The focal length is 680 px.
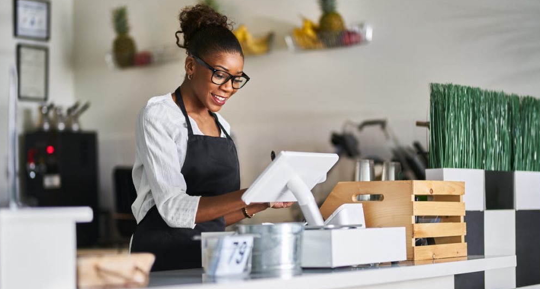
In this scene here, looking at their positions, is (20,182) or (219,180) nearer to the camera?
(219,180)

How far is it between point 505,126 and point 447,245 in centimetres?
67

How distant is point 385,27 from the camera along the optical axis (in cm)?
467

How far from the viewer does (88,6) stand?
20.9ft

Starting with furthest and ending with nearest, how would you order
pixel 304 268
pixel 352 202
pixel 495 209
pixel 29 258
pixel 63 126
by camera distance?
pixel 63 126 > pixel 495 209 > pixel 352 202 > pixel 304 268 > pixel 29 258

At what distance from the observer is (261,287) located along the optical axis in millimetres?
1362

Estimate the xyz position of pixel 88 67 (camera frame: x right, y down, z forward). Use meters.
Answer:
(-1.70, -0.72, 6.39)

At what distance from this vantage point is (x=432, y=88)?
223 centimetres

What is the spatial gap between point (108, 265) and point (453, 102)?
1357 mm

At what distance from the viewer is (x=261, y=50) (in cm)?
513

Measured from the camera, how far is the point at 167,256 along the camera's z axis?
6.80 ft

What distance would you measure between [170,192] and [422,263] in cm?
72

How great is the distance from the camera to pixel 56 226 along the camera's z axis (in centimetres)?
129

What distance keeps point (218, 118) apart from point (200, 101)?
198mm

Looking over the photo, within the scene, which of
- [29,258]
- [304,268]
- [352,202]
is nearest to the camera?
[29,258]

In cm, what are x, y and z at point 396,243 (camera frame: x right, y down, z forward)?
(33, 26, 180)

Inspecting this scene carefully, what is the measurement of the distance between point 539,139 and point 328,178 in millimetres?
2178

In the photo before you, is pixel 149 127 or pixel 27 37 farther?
pixel 27 37

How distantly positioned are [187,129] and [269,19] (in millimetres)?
3275

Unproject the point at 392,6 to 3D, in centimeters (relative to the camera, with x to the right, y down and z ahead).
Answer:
(84, -94, 465)

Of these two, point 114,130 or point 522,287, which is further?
point 114,130

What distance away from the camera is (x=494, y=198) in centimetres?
244

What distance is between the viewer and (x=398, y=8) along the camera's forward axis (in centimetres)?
462
